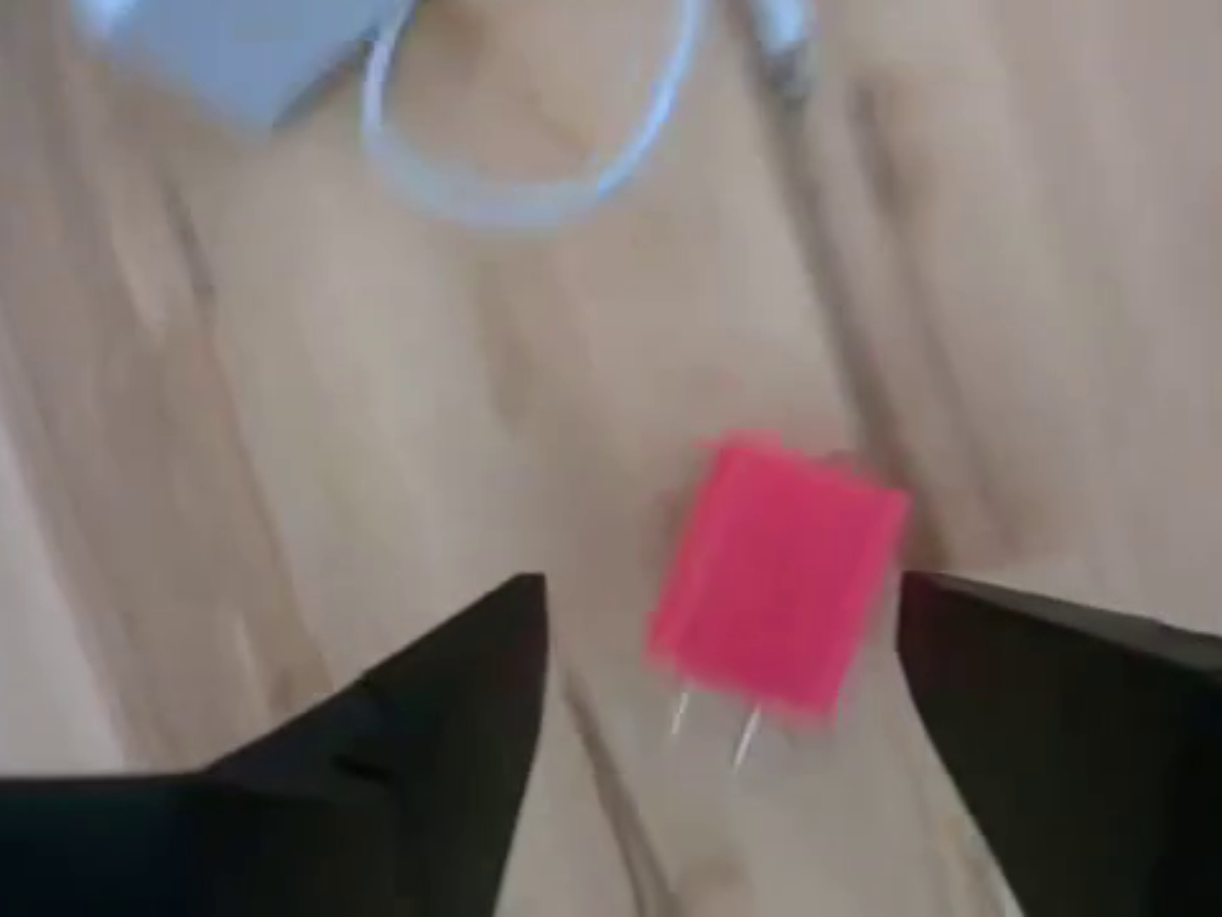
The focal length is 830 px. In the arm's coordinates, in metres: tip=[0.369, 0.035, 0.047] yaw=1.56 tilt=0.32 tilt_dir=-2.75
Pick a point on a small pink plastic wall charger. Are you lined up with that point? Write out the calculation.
Small pink plastic wall charger: pixel (780, 579)
Where the gripper would land: (728, 566)
Gap right in the image ≈ 0.008 m
Gap up in the image ≈ -0.002 m
Image right, in the arm's axes = (cos(yaw), sin(yaw)) = (cos(1.56), sin(1.56)) = (0.011, 1.000)
Image up, in the arm's axes = (-sin(yaw), cos(yaw)) = (-1.000, 0.011)
Move = gap right * image right + gap up * image up = 0.008 * (0.011, 1.000) + (-0.002) * (-1.000, 0.011) = (0.002, 0.008) m
Goal = tip + move = (0.369, 0.035) + (0.002, 0.008) = (0.371, 0.043) m
Distance to move = sqrt(0.002^2 + 0.008^2) = 0.008 m
Lined up (within 0.02 m)? 0.008 < 0.02, so yes
